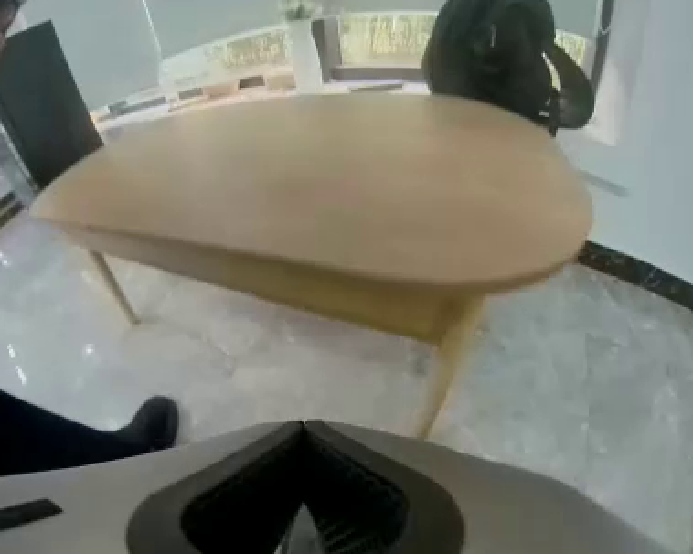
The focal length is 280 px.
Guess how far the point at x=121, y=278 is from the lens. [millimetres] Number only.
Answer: 843
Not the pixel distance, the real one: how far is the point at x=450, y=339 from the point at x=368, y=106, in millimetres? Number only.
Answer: 382
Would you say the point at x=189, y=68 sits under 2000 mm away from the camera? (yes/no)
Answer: yes
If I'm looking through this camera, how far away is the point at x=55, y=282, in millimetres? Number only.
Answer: 861
